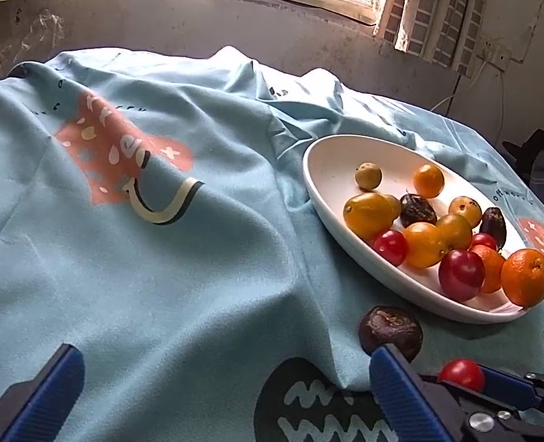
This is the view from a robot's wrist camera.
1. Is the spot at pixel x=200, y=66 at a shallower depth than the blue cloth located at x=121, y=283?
No
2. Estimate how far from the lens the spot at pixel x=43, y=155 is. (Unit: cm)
23.4 cm
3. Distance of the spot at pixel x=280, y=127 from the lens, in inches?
14.6 in
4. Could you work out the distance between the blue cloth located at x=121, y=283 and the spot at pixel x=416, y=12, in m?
0.951 m
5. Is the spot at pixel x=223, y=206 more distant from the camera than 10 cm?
Yes
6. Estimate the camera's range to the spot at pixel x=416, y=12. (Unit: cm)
77.1 cm
